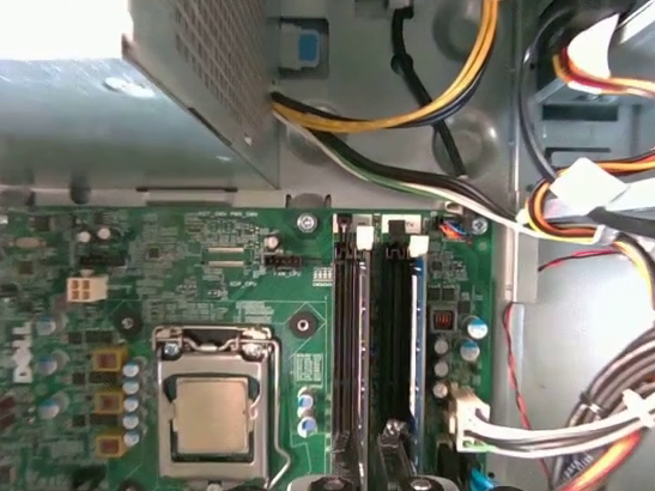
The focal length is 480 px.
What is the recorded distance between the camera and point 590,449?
15.1 centimetres

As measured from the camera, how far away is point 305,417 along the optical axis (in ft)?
0.661

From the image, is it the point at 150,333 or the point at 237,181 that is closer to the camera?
the point at 237,181

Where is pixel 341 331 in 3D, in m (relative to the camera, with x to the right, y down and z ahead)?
(0.006, 0.036, 0.199)

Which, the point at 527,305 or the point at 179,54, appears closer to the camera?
the point at 179,54

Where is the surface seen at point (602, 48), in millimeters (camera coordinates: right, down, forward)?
(82, -59, 141)

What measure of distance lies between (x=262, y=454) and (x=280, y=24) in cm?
18.7

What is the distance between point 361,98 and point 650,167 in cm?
11.9

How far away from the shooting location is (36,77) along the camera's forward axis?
0.229 ft

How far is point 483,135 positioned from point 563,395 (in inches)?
4.95

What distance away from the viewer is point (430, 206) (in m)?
0.207

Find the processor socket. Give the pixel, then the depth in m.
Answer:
(214, 411), 0.198 m

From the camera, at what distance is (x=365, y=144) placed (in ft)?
0.699

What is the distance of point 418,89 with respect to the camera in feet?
0.690

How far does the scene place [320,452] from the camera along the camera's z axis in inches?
7.96

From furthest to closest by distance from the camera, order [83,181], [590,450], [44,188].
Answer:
1. [44,188]
2. [83,181]
3. [590,450]

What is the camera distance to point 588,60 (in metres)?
0.145

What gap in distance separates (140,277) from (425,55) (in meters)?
0.158
